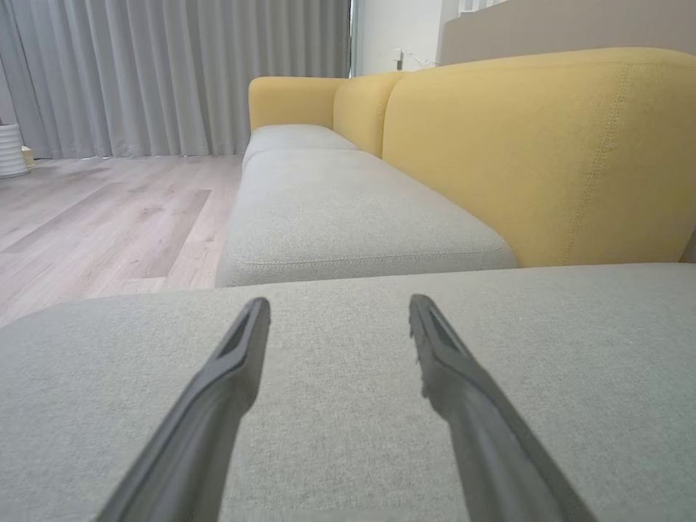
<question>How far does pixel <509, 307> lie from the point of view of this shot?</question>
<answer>Pixel <509, 307> has a depth from the camera of 38.7 centimetres.</answer>
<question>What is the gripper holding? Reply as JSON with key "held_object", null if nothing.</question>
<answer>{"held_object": null}</answer>
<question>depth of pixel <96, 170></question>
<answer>Relative to the camera, pixel <96, 170> sits at a depth of 279.0 centimetres.</answer>
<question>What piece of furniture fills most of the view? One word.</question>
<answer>Sofa</answer>
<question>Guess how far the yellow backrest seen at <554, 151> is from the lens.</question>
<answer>Measured from the camera, the yellow backrest seen at <554, 151> is 64.9 centimetres away.</answer>
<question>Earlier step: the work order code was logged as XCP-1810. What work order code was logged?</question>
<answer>The logged work order code was XCP-1810.</answer>
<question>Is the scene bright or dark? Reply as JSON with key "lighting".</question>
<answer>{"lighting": "bright"}</answer>
